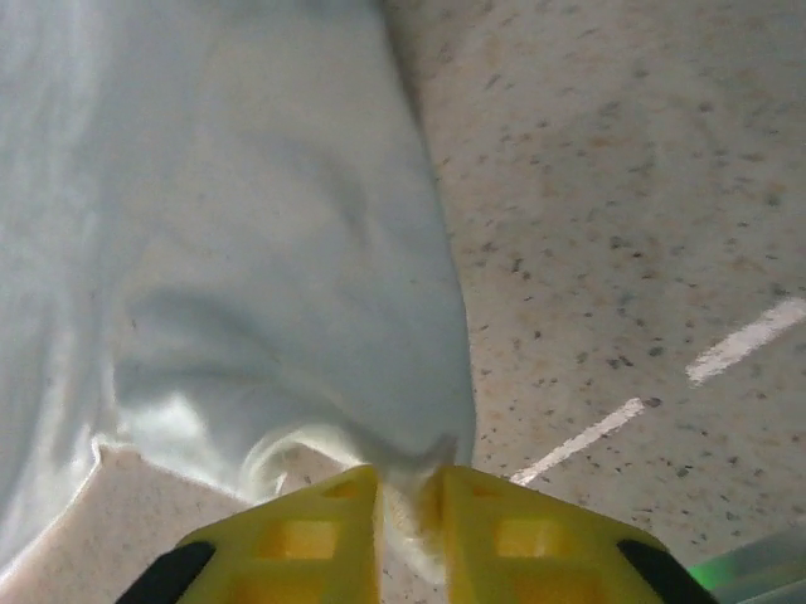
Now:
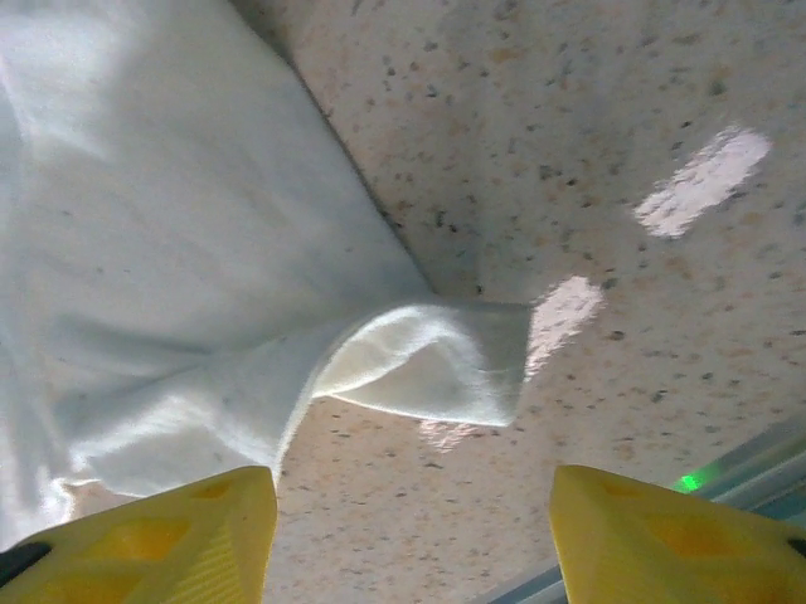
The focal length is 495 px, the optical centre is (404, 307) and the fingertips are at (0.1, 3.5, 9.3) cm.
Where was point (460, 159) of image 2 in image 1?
[545, 217]
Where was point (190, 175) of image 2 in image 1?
[311, 188]
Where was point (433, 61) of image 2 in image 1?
[542, 136]
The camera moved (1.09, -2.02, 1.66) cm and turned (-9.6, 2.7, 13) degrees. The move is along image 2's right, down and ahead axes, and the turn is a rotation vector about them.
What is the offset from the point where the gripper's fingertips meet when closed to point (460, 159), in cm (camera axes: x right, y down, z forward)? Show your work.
In image 1: (545, 217)
Lens distortion: small
Corrected for the turn = (545, 217) rotated by (9.6, -2.7, -13) degrees = (492, 101)
Disparity in y = 101 - 159 = -58 px
Pixels from centre = 101 - 307 = -206 px
Depth = (focal length * move down - pixels from centre * move ahead) / disparity = (495 * (-2.02) - (-206) * 1.66) / (-58) = (-999.9 - (-341.96)) / (-58) = -657.94 / (-58) = 11.3 cm
Right of the camera = (x - centre x) * depth / focal length = (460 - 404) * 11.3 / 495 = 1.3 cm
Down from the camera = (y - centre y) * depth / focal length = (159 - 307) * 11.3 / 495 = -3.4 cm
Offset = (right, down, depth) - fingertips = (1.3, -3.4, 11.3) - (0.1, 3.5, 9.3) = (1.2, -6.9, 2.0) cm
Between the fingers? no
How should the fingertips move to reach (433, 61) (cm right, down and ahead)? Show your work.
In image 1: (542, 136)
Lens distortion: small
Corrected for the turn = (542, 136) rotated by (9.6, -2.7, -13) degrees = (473, 13)
Disparity in y = 13 - 61 = -48 px
Pixels from centre = 13 - 307 = -294 px
Depth = (focal length * move down - pixels from centre * move ahead) / disparity = (495 * (-2.02) - (-294) * 1.66) / (-48) = (-999.9 - (-488.04)) / (-48) = -511.86 / (-48) = 10.7 cm
Right of the camera = (x - centre x) * depth / focal length = (433 - 404) * 10.7 / 495 = 0.6 cm
Down from the camera = (y - centre y) * depth / focal length = (61 - 307) * 10.7 / 495 = -5.3 cm
Offset = (right, down, depth) - fingertips = (0.6, -5.3, 10.7) - (0.1, 3.5, 9.3) = (0.5, -8.8, 1.4) cm
Between the fingers? no
